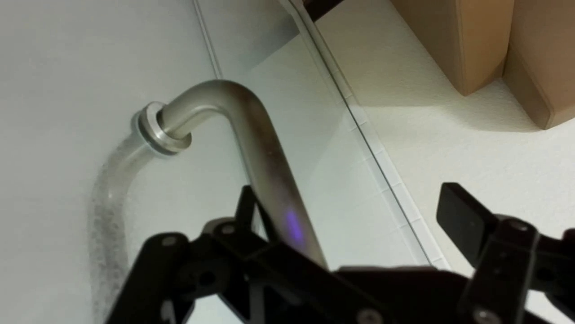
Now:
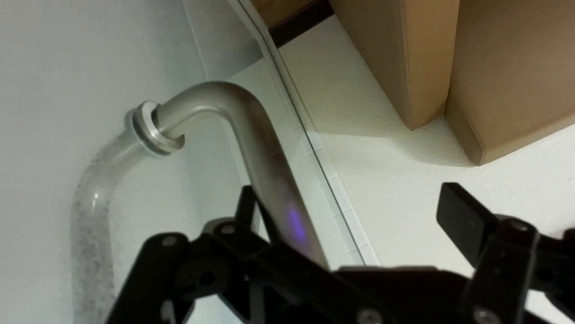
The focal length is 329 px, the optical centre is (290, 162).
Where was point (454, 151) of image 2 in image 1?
[515, 116]
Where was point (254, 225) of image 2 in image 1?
on the gripper
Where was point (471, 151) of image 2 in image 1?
[536, 114]
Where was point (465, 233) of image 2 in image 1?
on the gripper
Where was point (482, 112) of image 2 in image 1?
[549, 69]
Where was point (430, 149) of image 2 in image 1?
[486, 115]
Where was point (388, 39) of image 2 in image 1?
out of view
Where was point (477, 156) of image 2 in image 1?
[543, 119]
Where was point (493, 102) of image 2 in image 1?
[564, 56]
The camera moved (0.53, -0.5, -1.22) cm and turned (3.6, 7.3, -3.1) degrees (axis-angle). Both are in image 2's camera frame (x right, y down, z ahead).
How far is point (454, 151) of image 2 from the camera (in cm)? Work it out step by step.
Same point in image 1: (515, 116)
Lens distortion: small
Corrected for the turn = (515, 116) rotated by (-3.6, -7.3, 3.1) degrees = (459, 150)
Disparity in x = 459 - 454 = 5 px, too small to triangulate
Depth by eye: about 95.3 cm
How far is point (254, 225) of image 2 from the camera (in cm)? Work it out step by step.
Same point in image 1: it moves with the camera, so can't triangulate
Depth by eye: about 12.9 cm
